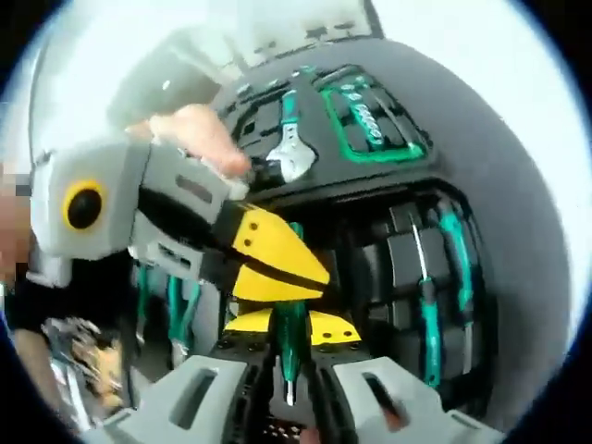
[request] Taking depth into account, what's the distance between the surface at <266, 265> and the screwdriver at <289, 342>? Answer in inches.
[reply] Approximately 2.0 in.
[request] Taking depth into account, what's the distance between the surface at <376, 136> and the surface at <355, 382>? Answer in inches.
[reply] Approximately 7.2 in.
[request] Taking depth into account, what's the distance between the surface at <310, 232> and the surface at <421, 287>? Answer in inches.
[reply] Approximately 3.4 in.
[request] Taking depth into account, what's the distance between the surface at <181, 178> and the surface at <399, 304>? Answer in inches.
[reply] Approximately 5.7 in.
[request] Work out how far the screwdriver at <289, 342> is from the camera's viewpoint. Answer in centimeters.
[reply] Approximately 10.1 cm.
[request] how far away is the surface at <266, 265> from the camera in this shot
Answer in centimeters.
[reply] 9.9 cm from the camera.
